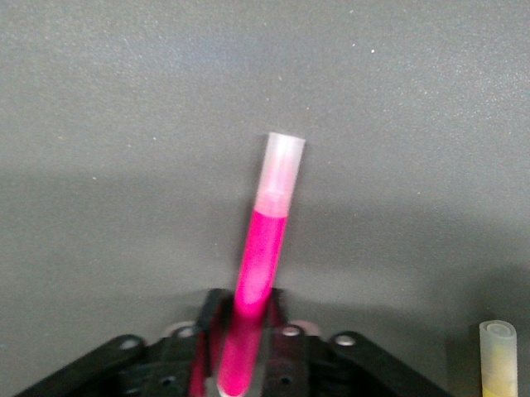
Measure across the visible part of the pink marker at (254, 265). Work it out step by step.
True span ~ 1.5 cm
Edges: (242, 263), (275, 270)
Span in pixels = sqrt((275 - 242)**2 + (270 - 263)**2) = 34 px
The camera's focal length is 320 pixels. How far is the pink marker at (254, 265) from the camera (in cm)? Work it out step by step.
Distance = focal length * true span / span in pixels = 320 * 1.5 / 34 = 14.1 cm
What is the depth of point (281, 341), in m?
0.113
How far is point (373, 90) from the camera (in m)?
0.142
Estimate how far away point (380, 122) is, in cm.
14.5
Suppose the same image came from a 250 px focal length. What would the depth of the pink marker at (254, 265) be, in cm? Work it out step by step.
Distance = focal length * true span / span in pixels = 250 * 1.5 / 34 = 11.0 cm
